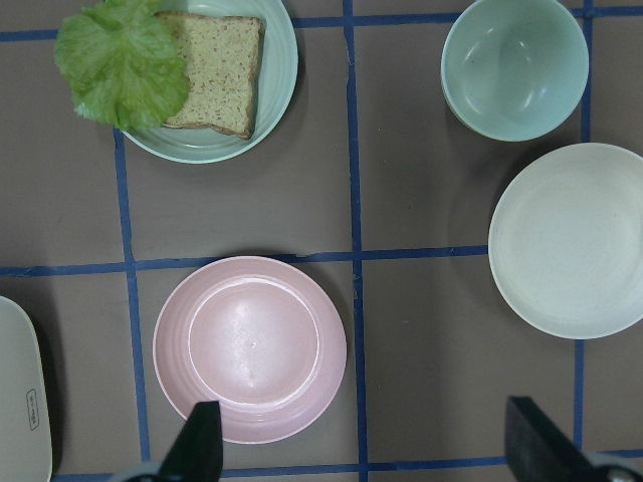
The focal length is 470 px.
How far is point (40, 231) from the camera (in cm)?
49.5
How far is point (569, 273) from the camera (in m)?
0.50
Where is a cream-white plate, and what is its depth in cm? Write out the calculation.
Position in the image: (566, 233)
Opposite edges: (565, 148), (565, 336)
Span in the image = 336 − 148 = 188 px
True span ≈ 19.6 cm
Depth = focal length × true span ÷ span in the image = 470 × 19.6 ÷ 188 = 49.0 cm
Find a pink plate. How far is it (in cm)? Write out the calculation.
Position in the image: (248, 333)
Opposite edges: (165, 303), (336, 393)
Span in the image = √((336 − 165)² + (393 − 303)²) = 193 px
True span ≈ 20.5 cm
Depth = focal length × true span ÷ span in the image = 470 × 20.5 ÷ 193 = 49.9 cm
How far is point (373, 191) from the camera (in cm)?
49.4
